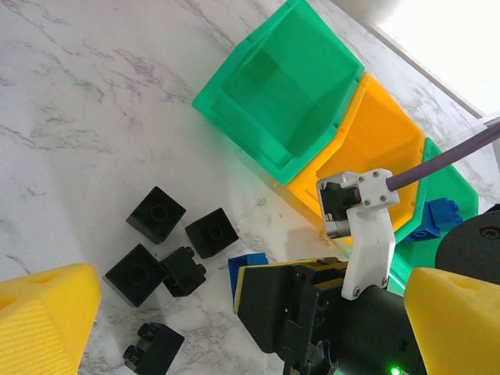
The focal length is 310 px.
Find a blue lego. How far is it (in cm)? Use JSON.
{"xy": [445, 211], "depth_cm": 34.7}
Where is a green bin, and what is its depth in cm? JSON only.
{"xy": [280, 94], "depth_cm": 38.6}
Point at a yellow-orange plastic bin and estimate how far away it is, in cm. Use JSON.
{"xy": [377, 137], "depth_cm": 41.5}
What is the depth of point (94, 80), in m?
0.268
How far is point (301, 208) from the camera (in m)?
0.348
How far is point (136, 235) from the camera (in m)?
0.244
